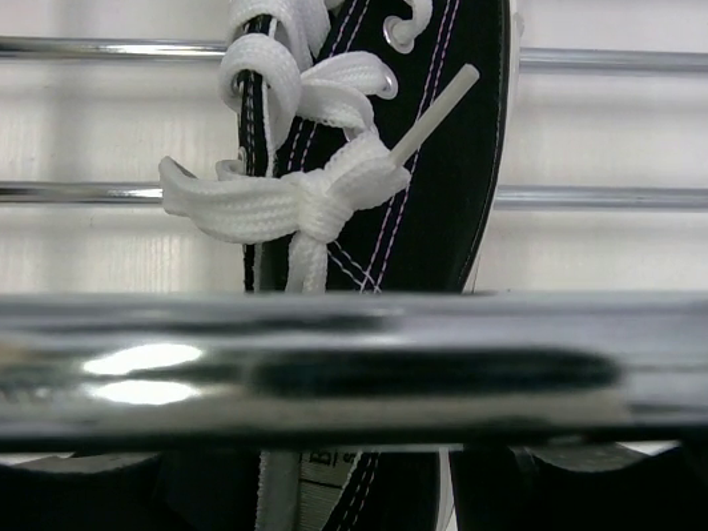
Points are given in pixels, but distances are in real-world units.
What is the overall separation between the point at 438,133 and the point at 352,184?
0.135 feet

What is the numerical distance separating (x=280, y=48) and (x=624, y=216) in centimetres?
17.9

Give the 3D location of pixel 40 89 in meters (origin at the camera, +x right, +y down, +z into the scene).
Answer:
(-0.135, -0.075, 0.234)

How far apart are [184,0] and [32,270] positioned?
13.4 cm

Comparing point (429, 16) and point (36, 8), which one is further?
point (36, 8)

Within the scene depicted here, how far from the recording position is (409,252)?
13.4cm

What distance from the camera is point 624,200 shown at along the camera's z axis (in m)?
0.23

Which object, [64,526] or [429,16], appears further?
[429,16]

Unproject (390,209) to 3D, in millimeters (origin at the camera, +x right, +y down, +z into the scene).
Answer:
(9, -14, 132)

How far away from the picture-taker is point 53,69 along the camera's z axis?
236 mm

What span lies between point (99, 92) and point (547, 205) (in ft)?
0.66

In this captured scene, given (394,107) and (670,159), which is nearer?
(394,107)

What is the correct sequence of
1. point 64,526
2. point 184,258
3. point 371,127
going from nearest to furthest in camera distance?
point 64,526 < point 371,127 < point 184,258

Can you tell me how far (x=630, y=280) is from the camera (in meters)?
0.22

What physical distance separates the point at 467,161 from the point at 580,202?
10.9 cm

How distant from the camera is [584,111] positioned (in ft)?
0.77

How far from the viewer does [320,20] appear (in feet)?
0.43

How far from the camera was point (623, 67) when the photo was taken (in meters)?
0.24

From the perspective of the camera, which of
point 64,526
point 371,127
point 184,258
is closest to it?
point 64,526

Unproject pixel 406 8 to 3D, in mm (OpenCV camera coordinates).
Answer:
(14, -68, 140)

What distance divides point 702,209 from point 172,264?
23.2 centimetres

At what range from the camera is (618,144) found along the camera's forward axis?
0.23 m

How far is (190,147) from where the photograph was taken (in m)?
0.23
